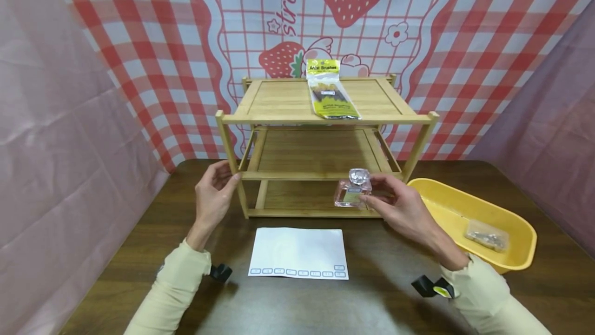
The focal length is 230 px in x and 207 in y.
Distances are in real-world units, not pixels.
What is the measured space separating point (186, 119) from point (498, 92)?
81.9 centimetres

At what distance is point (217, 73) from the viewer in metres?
0.528

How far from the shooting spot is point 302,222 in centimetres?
54.2

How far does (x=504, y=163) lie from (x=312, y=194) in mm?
570

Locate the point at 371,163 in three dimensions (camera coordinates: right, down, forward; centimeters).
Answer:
(17.0, -0.8, 48.4)

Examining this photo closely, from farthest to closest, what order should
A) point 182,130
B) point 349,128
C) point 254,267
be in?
1. point 182,130
2. point 349,128
3. point 254,267

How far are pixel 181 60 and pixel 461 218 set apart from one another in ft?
2.535

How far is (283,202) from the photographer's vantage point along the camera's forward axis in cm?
58.2

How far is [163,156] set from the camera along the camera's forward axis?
2.154ft

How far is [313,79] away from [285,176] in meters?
0.250

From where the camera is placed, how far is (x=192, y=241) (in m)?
0.377

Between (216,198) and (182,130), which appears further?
(182,130)

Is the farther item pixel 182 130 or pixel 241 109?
pixel 182 130

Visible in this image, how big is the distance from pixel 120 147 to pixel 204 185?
24.4 cm

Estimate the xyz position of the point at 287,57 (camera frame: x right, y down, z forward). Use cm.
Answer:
(-1.0, -26.7, 49.7)

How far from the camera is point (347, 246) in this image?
0.494m

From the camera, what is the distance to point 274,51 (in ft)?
1.633

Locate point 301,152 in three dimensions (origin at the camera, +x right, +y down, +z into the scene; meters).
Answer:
(0.022, -0.036, 0.525)

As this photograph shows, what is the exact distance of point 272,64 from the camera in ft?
1.700

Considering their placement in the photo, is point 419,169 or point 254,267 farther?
point 419,169

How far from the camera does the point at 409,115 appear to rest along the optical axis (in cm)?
36.5

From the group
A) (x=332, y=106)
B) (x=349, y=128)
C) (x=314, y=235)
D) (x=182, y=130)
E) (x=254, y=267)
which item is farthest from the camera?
(x=182, y=130)

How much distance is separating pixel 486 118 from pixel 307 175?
21.44 inches
